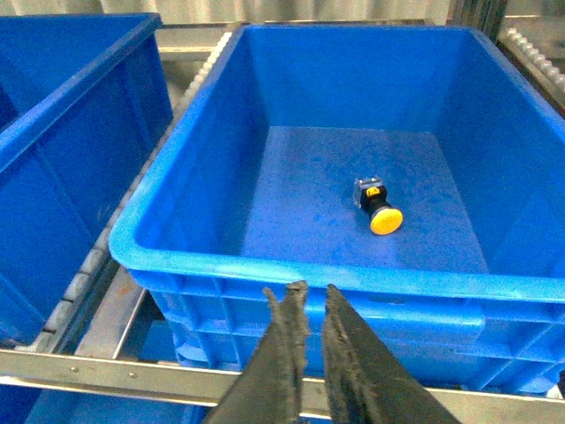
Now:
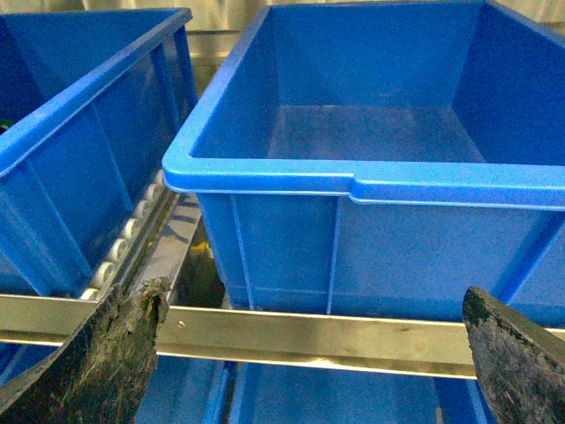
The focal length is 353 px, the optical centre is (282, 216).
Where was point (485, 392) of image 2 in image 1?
on the gripper
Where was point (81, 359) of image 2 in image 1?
on the gripper
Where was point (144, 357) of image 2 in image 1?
on the gripper
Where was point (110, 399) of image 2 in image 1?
on the gripper
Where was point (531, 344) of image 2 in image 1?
on the gripper
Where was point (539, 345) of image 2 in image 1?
on the gripper
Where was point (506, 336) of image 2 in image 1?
on the gripper
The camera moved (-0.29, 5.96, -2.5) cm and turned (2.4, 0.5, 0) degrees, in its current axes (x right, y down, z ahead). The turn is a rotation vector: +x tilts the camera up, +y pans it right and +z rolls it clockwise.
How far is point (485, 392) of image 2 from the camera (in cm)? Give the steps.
Same point in image 1: it moves with the camera, so can't triangulate
Estimated depth ≈ 8.9 cm
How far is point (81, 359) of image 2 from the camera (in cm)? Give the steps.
Same point in image 1: it moves with the camera, so can't triangulate
Estimated depth ≈ 6.9 cm
